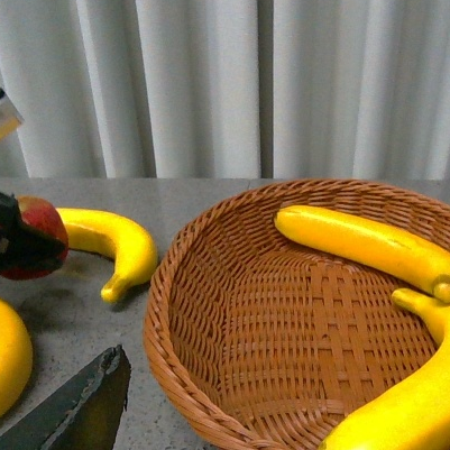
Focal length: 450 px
Which side edge, right or left, could the red apple at x=38, y=213 reach only after the longer sideways trip?
Options: right | left
right
Which vertical edge of the picture, left or right, is furthest from the red apple at x=38, y=213?
Options: left | right
right
